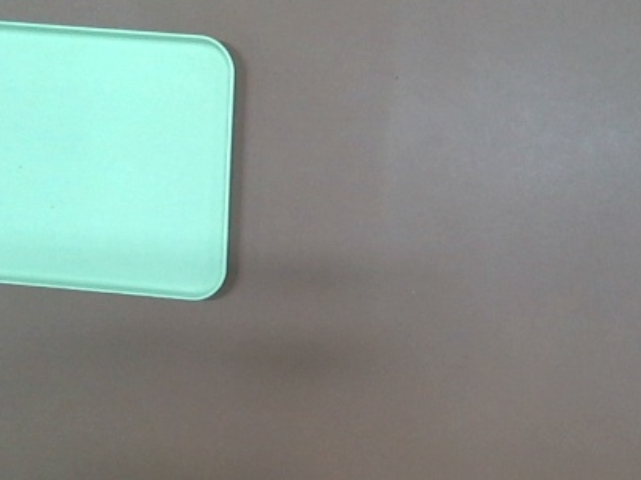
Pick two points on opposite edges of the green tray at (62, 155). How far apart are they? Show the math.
True size ≈ 26.7 cm
Edge pixels: (47, 285), (65, 28)
Size in the image = √((65 - 47)² + (285 - 28)²) = 258 px
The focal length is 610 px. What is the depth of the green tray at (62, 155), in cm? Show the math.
Distance = focal length · true size / size in the image = 610 · 26.7 / 258 = 63.1 cm
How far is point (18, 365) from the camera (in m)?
0.673
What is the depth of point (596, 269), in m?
0.623
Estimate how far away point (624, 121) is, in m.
0.597
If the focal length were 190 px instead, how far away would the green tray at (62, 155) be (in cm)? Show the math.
Distance = focal length · true size / size in the image = 190 · 26.7 / 258 = 19.7 cm
